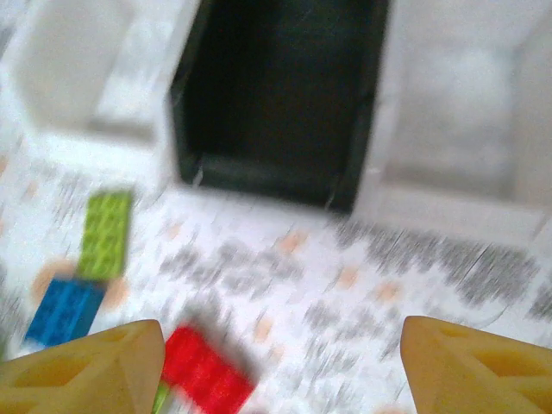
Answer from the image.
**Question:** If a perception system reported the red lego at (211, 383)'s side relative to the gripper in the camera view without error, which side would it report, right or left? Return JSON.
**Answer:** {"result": "left"}

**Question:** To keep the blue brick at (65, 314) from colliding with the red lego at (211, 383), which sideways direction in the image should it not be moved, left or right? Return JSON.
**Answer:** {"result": "right"}

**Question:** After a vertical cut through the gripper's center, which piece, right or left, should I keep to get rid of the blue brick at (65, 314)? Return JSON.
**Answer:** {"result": "right"}

